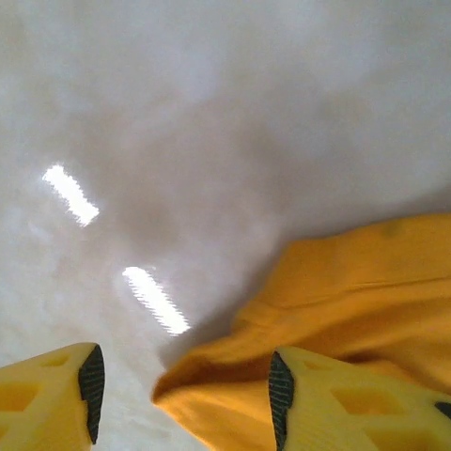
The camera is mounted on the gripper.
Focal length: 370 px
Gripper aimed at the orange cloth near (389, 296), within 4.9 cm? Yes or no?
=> no
